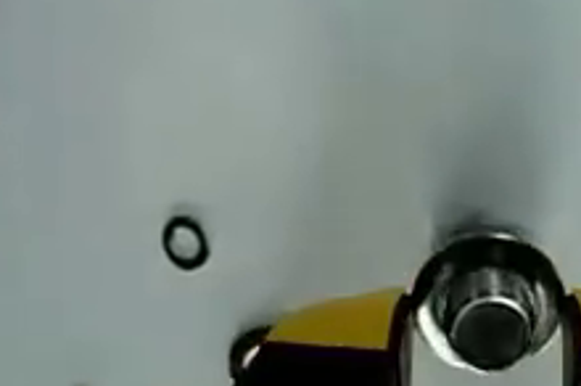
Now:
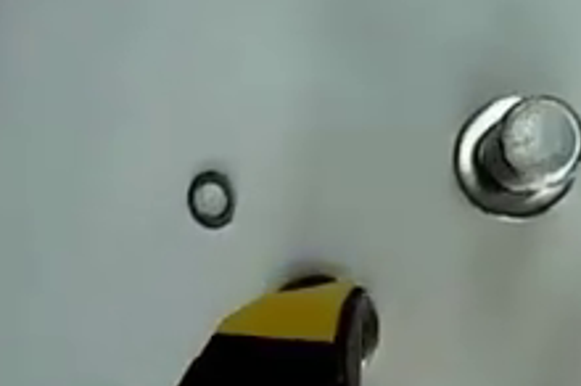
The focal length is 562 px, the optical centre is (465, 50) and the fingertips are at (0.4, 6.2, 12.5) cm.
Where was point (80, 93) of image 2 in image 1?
[67, 110]
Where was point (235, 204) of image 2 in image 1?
[209, 249]
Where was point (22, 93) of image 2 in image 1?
[13, 96]
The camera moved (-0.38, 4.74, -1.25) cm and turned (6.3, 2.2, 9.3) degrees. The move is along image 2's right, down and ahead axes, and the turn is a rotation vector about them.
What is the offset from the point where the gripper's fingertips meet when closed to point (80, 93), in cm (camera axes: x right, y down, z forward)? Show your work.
Match in image 1: (67, 110)
Lens distortion: too large to triangulate
Depth ≈ 17.2 cm
Right of the camera ≈ -14.3 cm
Down from the camera ≈ 1.6 cm
Offset = (right, down, depth) - fingertips = (-14.3, 1.6, 17.2) - (0.4, 6.2, 12.5) = (-14.7, -4.6, 4.7) cm
If I closed now, would that point be between the fingertips? no
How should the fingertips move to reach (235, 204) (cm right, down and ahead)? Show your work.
Match in image 1: (209, 249)
Lens distortion: too large to triangulate
Depth ≈ 16.3 cm
Right of the camera ≈ -7.3 cm
Down from the camera ≈ 4.9 cm
Offset = (right, down, depth) - fingertips = (-7.3, 4.9, 16.3) - (0.4, 6.2, 12.5) = (-7.7, -1.3, 3.8) cm
If I closed now, would that point be between the fingertips? no
